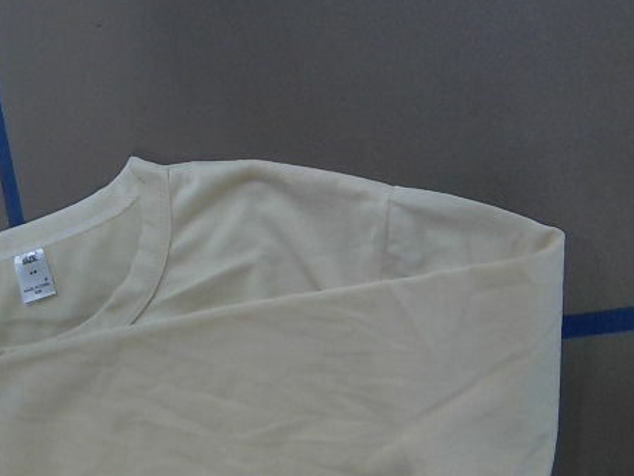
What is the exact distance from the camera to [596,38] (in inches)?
10.62

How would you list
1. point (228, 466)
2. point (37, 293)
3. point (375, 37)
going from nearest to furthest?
1. point (375, 37)
2. point (228, 466)
3. point (37, 293)

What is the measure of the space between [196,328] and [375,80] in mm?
149

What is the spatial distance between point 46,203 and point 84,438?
128mm

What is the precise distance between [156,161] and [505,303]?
0.600 feet

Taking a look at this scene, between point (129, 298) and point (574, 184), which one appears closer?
point (574, 184)

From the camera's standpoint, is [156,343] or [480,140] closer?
[480,140]

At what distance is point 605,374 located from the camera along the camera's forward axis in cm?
28.0

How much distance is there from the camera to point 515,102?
0.28 metres

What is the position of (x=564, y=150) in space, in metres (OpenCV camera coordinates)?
(0.105, -0.037, 0.276)

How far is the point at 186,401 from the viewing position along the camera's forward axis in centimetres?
33.0

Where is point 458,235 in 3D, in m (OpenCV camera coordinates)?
(0.061, -0.001, 0.283)

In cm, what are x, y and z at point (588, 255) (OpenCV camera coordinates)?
(11.5, 0.7, 27.7)

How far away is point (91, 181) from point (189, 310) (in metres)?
0.09

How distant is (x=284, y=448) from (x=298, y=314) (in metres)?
0.07

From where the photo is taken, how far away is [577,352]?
0.925 ft

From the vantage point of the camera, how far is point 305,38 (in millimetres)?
302

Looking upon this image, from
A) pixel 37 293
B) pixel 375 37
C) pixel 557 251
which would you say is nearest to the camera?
pixel 557 251

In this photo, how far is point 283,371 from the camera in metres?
0.31

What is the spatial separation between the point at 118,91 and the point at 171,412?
0.549 feet

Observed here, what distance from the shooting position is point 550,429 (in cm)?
28.6

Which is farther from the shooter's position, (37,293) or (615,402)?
(37,293)

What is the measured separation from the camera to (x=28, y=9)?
1.122 ft
